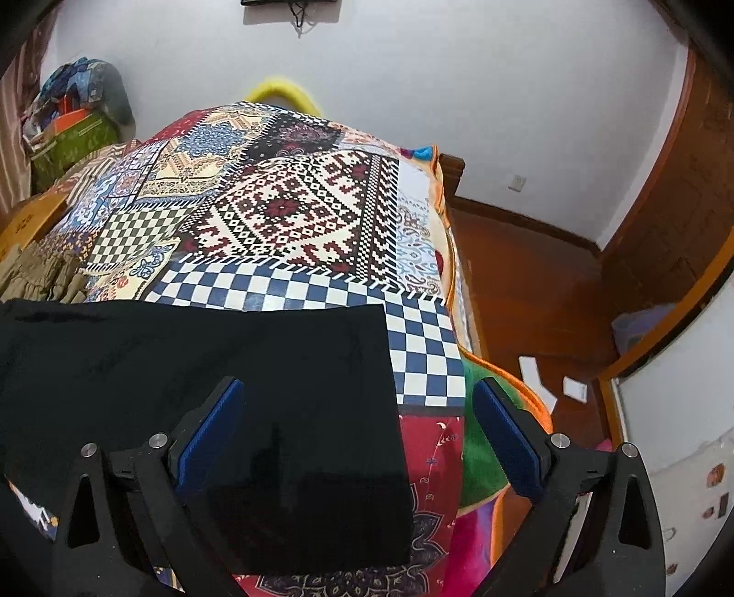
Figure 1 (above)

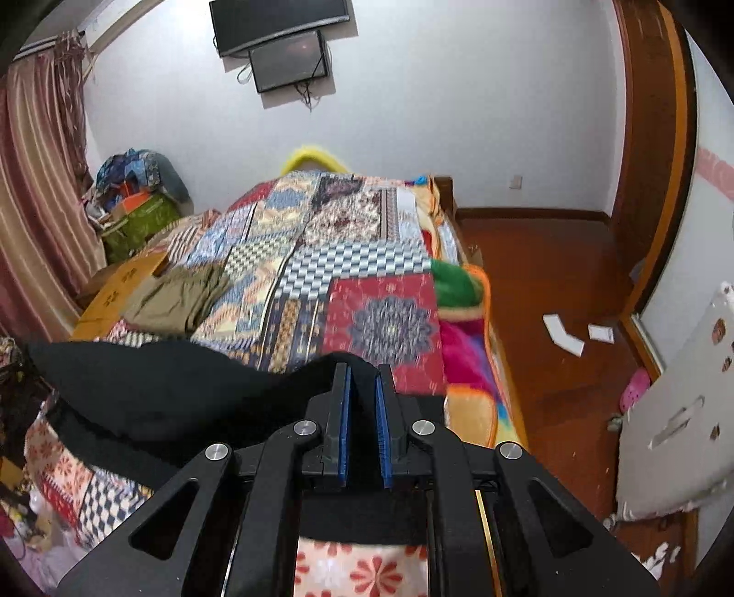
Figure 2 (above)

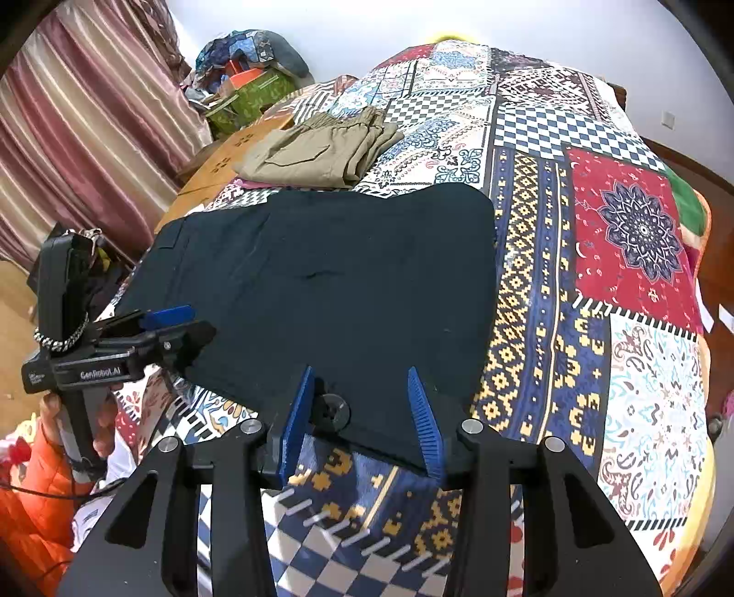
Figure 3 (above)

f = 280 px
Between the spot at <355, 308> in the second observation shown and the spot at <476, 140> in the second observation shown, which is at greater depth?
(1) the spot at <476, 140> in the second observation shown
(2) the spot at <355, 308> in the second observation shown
(1) the spot at <476, 140> in the second observation shown
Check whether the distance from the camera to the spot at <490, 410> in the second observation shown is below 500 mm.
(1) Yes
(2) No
(1) Yes
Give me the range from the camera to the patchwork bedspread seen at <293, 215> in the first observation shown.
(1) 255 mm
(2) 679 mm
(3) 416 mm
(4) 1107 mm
(1) 255 mm
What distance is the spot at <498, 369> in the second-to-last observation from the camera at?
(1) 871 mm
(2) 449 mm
(2) 449 mm
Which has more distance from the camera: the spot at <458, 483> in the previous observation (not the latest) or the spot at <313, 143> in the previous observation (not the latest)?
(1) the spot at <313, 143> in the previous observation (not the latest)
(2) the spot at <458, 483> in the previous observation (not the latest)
(1) the spot at <313, 143> in the previous observation (not the latest)
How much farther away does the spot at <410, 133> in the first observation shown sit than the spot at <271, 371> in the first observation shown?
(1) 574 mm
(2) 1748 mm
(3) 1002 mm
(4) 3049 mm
(3) 1002 mm
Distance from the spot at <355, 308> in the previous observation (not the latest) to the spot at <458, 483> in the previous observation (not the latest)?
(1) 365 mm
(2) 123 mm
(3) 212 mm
(1) 365 mm
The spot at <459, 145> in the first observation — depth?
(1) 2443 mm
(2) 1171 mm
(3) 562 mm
(2) 1171 mm
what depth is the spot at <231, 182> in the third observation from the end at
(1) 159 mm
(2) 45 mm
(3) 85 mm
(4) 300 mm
(4) 300 mm
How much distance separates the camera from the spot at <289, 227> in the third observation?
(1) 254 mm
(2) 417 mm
(1) 254 mm
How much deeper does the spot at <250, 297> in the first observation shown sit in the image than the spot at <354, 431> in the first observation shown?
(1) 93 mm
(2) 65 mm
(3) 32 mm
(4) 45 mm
(4) 45 mm
